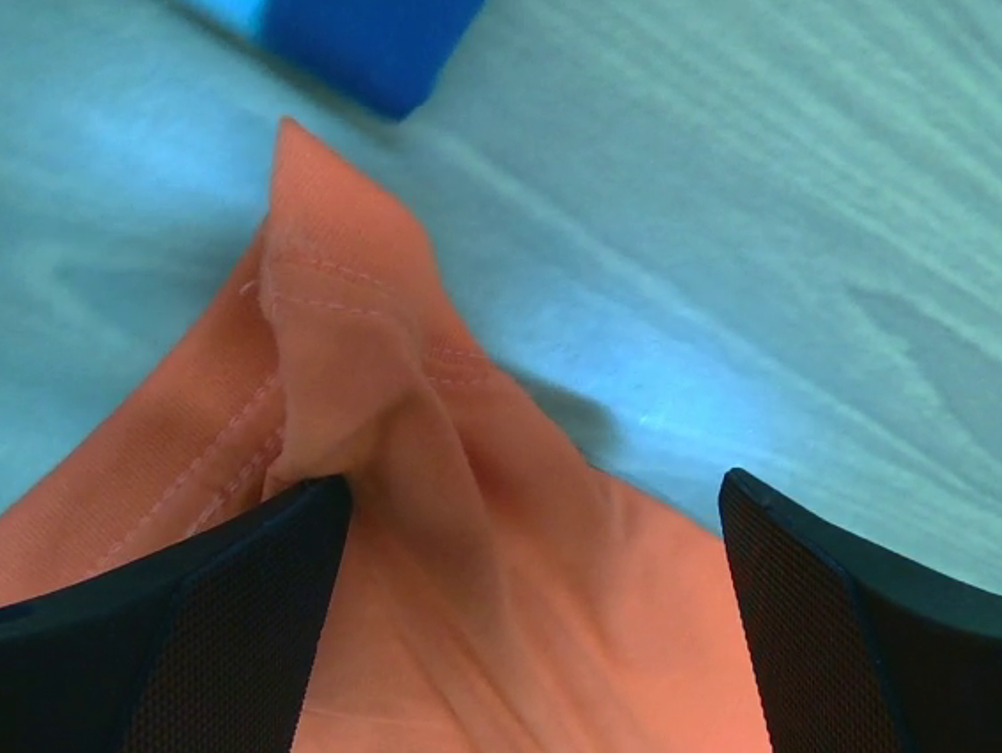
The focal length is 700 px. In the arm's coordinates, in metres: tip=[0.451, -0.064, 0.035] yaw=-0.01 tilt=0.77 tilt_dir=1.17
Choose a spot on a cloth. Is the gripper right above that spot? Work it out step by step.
Cloth: at (531, 651)
Going straight down, the gripper lands at: (514, 472)
Error right in the picture ≈ 0.004 m
Error up in the picture ≈ -0.047 m
Picture right, in the arm's axes = (cos(yaw), sin(yaw)) = (cos(-0.01), sin(-0.01)) = (1.000, -0.010)
Picture up, in the arm's axes = (-sin(yaw), cos(yaw)) = (0.010, 1.000)
Move = error right * picture right + error up * picture up = 0.004 * (1.000, -0.010) + (-0.047) * (0.010, 1.000) = (0.004, -0.047) m
Target = tip + move = (0.451, -0.064) + (0.004, -0.047) = (0.455, -0.111) m
Length of the move = sqrt(0.004^2 + (-0.047)^2) = 0.047 m
Lined up (within 0.02 m)? 0.047 >= 0.02, so no
